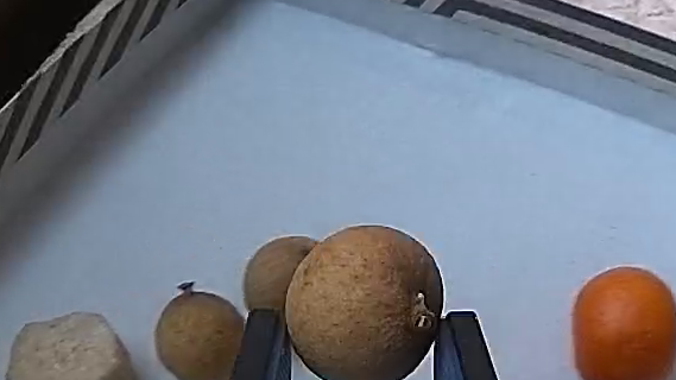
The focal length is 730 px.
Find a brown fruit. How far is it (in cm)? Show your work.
Location: (364, 295)
Edge pixels: (286, 307), (441, 307)
Apparent size = 441 - 286 = 155 px
True size: about 2.4 cm
Distance = focal length * true size / apparent size = 730 * 2.4 / 155 = 11.3 cm
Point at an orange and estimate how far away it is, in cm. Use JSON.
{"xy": [620, 310], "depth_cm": 15.9}
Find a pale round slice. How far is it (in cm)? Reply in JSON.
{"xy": [73, 374], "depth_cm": 15.8}
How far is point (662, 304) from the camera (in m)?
0.159
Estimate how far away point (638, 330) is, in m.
0.156
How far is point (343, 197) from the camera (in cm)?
21.8
